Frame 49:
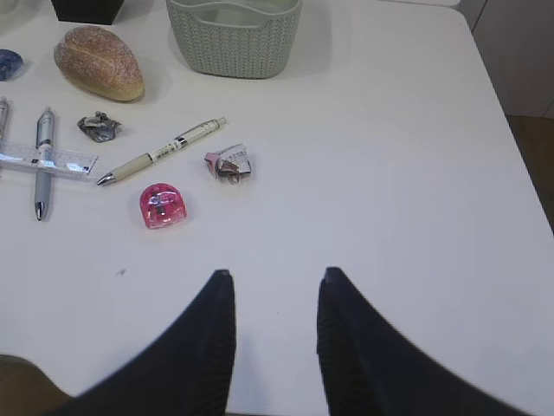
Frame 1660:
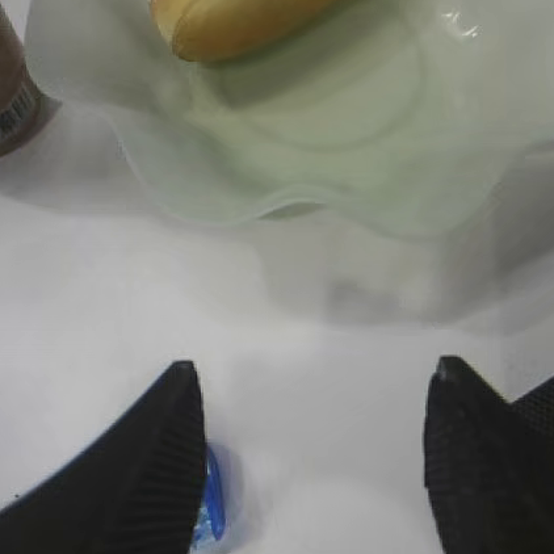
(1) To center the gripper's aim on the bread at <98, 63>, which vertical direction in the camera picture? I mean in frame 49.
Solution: Up
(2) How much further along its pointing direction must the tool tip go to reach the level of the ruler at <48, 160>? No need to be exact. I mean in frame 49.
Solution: About 292 mm
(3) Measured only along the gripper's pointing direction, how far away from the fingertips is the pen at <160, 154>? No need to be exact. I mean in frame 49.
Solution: About 308 mm
